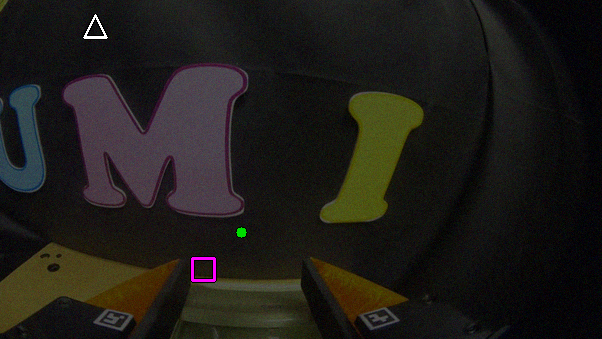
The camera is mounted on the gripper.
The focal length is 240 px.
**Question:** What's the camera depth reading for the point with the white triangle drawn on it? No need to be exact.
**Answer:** 20 cm

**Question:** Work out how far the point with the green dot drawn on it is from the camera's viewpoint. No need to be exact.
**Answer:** 44 cm

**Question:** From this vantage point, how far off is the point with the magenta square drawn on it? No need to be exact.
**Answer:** 51 cm

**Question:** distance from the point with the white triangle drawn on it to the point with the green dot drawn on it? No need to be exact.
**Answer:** 55 cm

